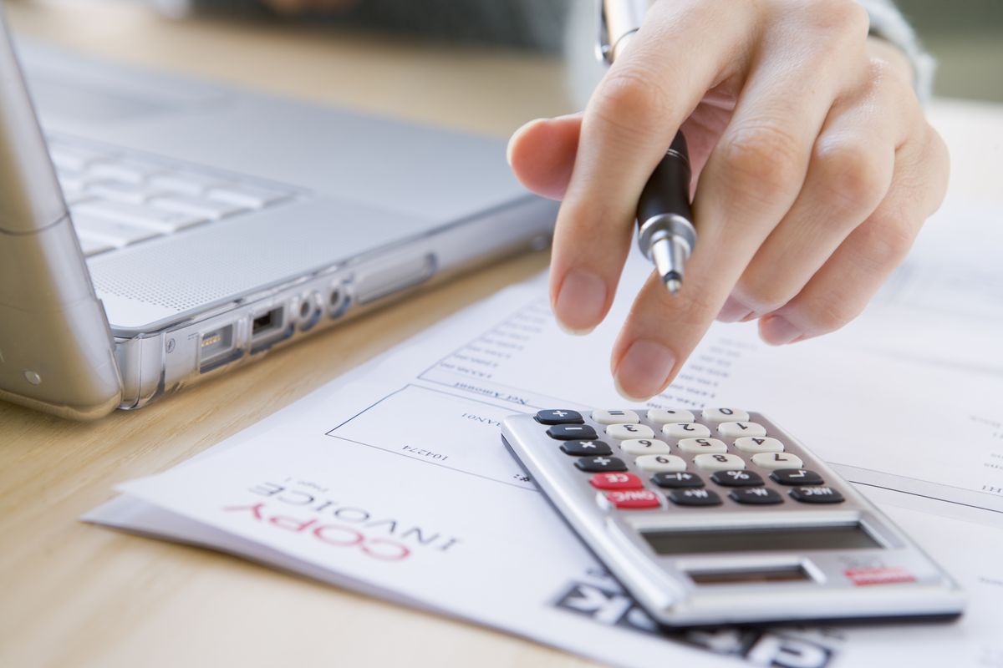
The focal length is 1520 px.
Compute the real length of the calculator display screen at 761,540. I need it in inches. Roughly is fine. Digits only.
2
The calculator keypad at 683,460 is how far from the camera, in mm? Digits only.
393
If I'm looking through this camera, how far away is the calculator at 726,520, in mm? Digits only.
367
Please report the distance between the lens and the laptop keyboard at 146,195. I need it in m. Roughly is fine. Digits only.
0.52
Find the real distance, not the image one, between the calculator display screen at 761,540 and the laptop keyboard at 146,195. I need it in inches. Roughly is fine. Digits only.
10
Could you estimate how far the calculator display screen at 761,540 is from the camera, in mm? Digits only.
363
